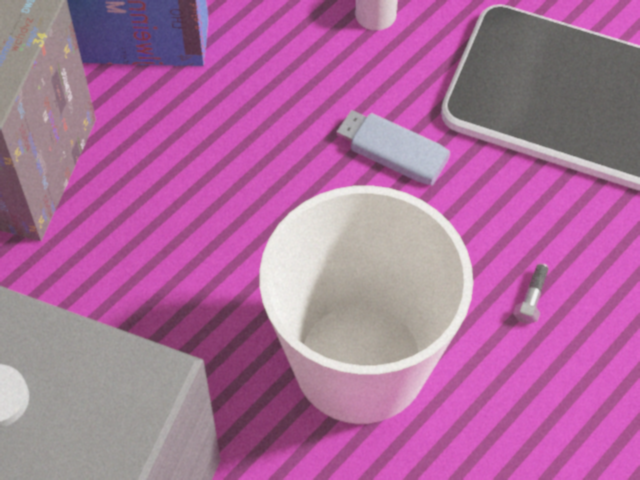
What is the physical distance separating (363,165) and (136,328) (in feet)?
0.426

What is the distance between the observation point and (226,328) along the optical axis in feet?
1.919

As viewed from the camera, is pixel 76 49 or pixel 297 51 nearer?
pixel 76 49

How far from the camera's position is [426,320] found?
56.1cm

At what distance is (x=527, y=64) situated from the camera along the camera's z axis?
645 millimetres

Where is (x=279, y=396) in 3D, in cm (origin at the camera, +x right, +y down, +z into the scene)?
(-1.7, 6.6, 56.9)

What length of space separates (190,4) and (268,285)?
16.7cm

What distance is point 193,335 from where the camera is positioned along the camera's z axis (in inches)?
22.97

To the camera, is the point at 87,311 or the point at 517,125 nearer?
the point at 87,311

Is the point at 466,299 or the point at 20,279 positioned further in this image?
the point at 20,279

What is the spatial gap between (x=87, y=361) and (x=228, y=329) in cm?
12.6

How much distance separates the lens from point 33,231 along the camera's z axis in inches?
23.57

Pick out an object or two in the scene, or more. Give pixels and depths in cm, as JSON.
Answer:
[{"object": "plug", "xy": [394, 146], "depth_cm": 62.1}]

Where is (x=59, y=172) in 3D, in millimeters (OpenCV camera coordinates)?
(-116, -30, 606)

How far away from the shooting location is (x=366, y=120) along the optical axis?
62.8cm

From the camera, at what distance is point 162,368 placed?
0.464 metres

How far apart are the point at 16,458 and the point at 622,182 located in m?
0.309

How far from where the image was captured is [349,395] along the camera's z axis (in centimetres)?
52.2
